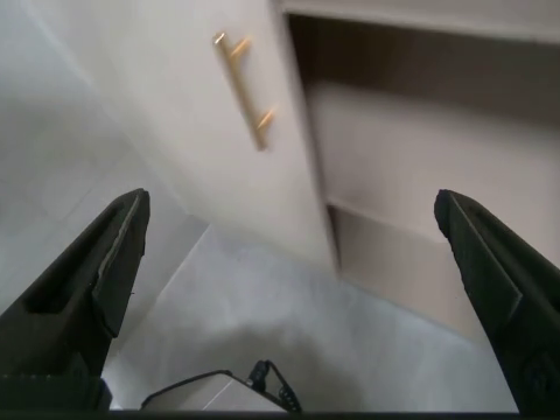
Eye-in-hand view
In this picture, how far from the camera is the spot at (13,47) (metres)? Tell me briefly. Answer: The spot at (13,47) is at a depth of 0.539 metres.
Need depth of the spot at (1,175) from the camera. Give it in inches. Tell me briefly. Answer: The distance from the camera to the spot at (1,175) is 23.6 inches.
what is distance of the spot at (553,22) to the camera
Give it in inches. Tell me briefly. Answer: The z-distance from the camera to the spot at (553,22) is 8.9 inches.
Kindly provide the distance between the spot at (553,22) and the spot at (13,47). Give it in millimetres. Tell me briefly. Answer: distance from the spot at (553,22) to the spot at (13,47) is roughly 646 millimetres
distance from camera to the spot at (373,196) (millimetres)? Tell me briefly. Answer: The estimated depth of the spot at (373,196) from the camera is 549 millimetres.
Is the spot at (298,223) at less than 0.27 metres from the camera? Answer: No
